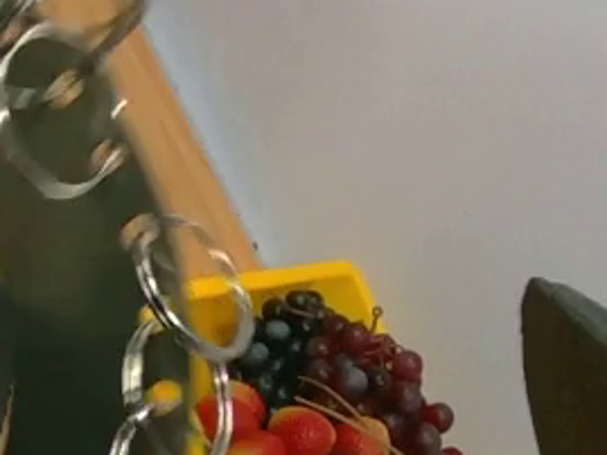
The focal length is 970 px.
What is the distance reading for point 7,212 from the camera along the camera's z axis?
0.421 feet

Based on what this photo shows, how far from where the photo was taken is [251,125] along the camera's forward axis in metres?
0.75

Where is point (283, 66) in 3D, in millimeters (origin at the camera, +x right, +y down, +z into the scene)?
(-16, -123, 729)

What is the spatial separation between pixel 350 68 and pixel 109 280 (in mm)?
591

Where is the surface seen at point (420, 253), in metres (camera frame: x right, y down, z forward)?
(0.084, 0.018, 0.703)

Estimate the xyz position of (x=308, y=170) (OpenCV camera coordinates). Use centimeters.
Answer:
(0.3, -4.4, 73.3)

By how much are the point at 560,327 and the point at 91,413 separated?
6.3 cm

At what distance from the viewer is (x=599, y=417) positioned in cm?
9.3

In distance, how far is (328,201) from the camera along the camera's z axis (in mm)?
729

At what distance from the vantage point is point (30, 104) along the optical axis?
0.12m

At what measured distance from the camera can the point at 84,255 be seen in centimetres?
13.0

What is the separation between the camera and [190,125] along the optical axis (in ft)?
2.43

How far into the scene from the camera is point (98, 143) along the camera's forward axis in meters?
0.13

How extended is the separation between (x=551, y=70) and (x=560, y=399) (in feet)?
1.90

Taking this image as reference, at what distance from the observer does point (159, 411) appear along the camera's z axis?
0.439 feet

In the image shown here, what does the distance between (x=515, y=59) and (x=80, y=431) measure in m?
0.57
